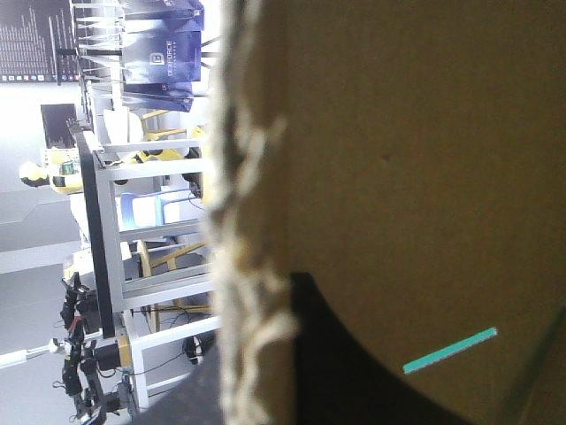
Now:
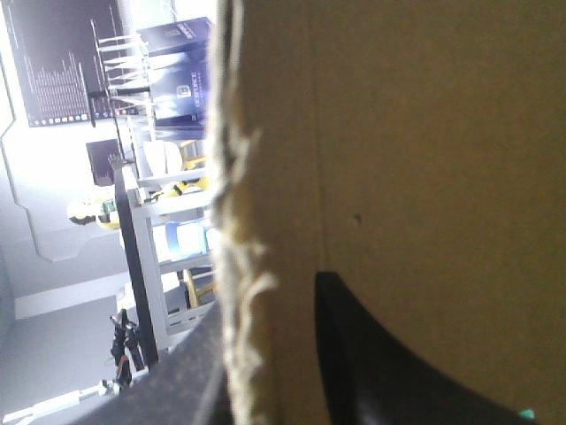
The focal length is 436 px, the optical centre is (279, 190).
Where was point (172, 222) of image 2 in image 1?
[129, 193]
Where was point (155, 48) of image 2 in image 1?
[131, 11]
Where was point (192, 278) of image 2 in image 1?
[147, 250]
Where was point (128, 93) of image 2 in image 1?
[98, 54]
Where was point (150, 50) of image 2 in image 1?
[127, 12]
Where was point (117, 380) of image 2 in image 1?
[69, 339]
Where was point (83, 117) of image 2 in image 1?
[40, 77]
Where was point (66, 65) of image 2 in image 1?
[26, 21]
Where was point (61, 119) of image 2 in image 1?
[15, 78]
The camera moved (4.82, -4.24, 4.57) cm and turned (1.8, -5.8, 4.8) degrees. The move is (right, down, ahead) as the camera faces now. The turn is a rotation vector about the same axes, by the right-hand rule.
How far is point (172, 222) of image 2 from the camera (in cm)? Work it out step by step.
In image 1: (129, 193)
Lens distortion: small
Without the rotation = (129, 193) rotated by (-1.8, 5.8, -4.8) degrees = (178, 217)
Disparity in x = 178 - 172 = 6 px, too small to triangulate
Depth: about 379.4 cm
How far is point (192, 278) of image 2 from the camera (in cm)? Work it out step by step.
In image 1: (147, 250)
Lens distortion: small
Without the rotation = (147, 250) rotated by (-1.8, 5.8, -4.8) degrees = (199, 271)
Disparity in x = 199 - 192 = 7 px, too small to triangulate
Depth: about 362.4 cm
